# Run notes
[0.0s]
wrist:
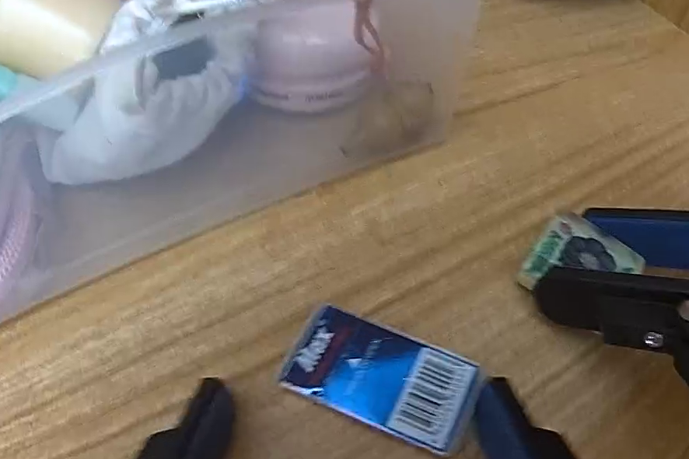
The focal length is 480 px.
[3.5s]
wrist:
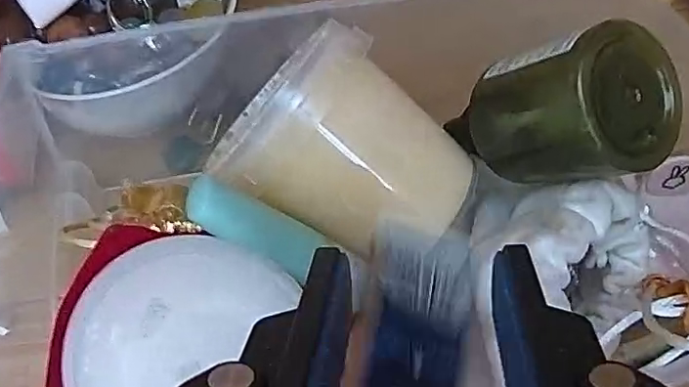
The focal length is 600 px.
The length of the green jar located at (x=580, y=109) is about 6.3 cm.
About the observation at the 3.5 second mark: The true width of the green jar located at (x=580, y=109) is 3.7 cm.
